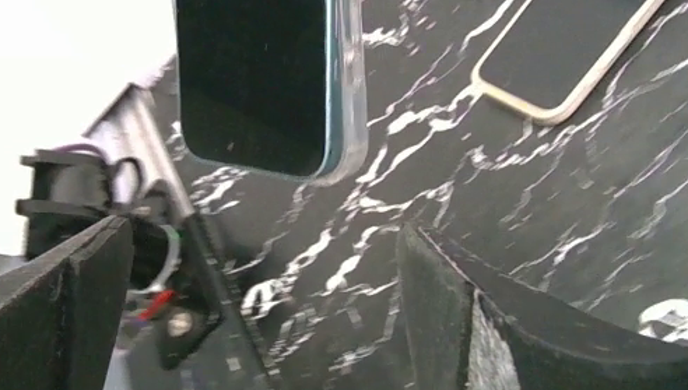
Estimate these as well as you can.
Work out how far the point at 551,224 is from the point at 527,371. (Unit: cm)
The estimated distance from the point at 527,371 to the point at 551,224 is 29.8 centimeters.
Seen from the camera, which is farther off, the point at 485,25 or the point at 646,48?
In this photo, of the point at 485,25 and the point at 646,48, the more distant one is the point at 485,25.
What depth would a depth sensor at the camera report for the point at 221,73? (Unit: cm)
The z-distance from the camera to the point at 221,73 is 19.2 centimeters.
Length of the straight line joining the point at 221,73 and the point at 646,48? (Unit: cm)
The estimated distance from the point at 646,48 to the point at 221,73 is 27.6 centimeters.
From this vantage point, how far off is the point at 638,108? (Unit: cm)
The point at 638,108 sits 34.9 centimeters from the camera.
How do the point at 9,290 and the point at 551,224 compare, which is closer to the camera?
Checking the point at 9,290 against the point at 551,224, the one with less depth is the point at 9,290.
